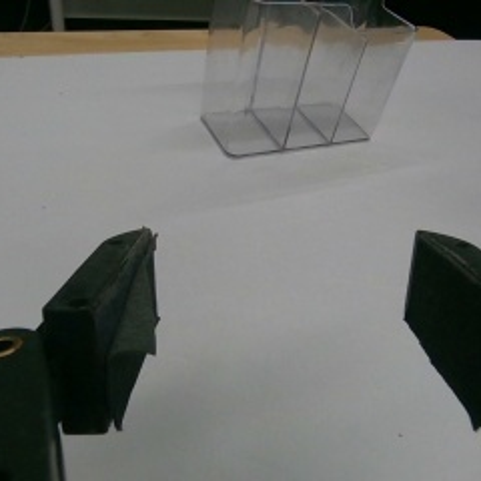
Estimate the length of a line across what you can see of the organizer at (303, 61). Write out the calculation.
True size ≈ 13.3 cm
Opposite edges: (205, 78), (395, 78)
Size in pixels = 395 - 205 = 190 px
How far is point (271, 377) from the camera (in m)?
0.190
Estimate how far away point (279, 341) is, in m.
0.204
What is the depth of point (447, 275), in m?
0.088
